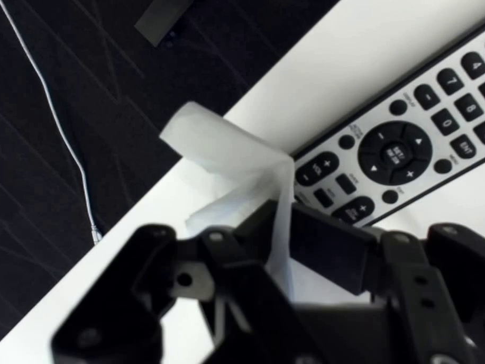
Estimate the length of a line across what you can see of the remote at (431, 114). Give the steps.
Physical size ≈ 4.7 cm
Edge pixels: (409, 81), (468, 168)
Size in pixels = √((468 - 409)² + (168 - 81)²) = 105 px
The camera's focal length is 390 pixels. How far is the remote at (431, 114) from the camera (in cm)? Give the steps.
Distance = focal length × physical size / size in pixels = 390 × 4.7 / 105 = 17.5 cm
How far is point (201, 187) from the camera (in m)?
0.221
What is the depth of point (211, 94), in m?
0.987
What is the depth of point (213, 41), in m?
0.939
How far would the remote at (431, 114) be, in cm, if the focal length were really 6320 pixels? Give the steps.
Distance = focal length × physical size / size in pixels = 6320 × 4.7 / 105 = 282.9 cm
